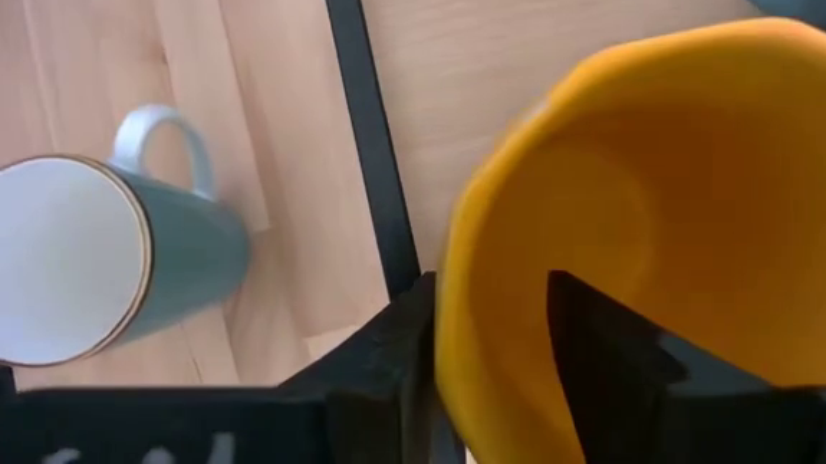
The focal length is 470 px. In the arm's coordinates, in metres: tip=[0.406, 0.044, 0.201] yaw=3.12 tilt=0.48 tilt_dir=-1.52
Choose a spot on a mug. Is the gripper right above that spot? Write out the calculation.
Mug: pixel (125, 246)
Where the gripper would land: (483, 269)
Gap right in the image ≈ -0.158 m
Gap up in the image ≈ 0.012 m
Image right, in the arm's axes = (cos(yaw), sin(yaw)) = (cos(3.12), sin(3.12)) = (-1.000, 0.022)
Image up, in the arm's axes = (-sin(yaw), cos(yaw)) = (-0.022, -1.000)
Move = gap right * image right + gap up * image up = -0.158 * (-1.000, 0.022) + 0.012 * (-0.022, -1.000) = (0.158, -0.015) m
New position = tip + move = (0.406, 0.044) + (0.158, -0.015) = (0.564, 0.029) m
Length of the move = sqrt(0.158^2 + (-0.015)^2) = 0.159 m
Lined up (within 0.02 m)? 0.159 >= 0.02, so no
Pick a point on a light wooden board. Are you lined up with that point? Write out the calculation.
Light wooden board: pixel (183, 26)
Where the gripper would land: (483, 269)
Gap right in the image ≈ -0.213 m
Gap up in the image ≈ 0.172 m
Image right, in the arm's axes = (cos(yaw), sin(yaw)) = (cos(3.12), sin(3.12)) = (-1.000, 0.022)
Image up, in the arm's axes = (-sin(yaw), cos(yaw)) = (-0.022, -1.000)
Move = gap right * image right + gap up * image up = -0.213 * (-1.000, 0.022) + 0.172 * (-0.022, -1.000) = (0.209, -0.177) m
New position = tip + move = (0.406, 0.044) + (0.209, -0.177) = (0.615, -0.133) m
Length of the move = sqrt(0.209^2 + (-0.177)^2) = 0.274 m
Lined up (within 0.02 m)? 0.274 >= 0.02, so no
